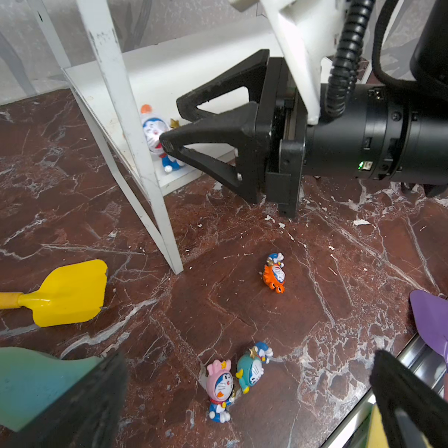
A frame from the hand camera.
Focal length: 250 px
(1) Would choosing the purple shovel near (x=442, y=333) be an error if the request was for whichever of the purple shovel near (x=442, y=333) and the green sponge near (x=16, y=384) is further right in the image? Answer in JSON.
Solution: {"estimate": "no"}
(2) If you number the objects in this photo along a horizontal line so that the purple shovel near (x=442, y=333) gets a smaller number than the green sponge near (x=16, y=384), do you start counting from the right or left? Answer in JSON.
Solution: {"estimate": "right"}
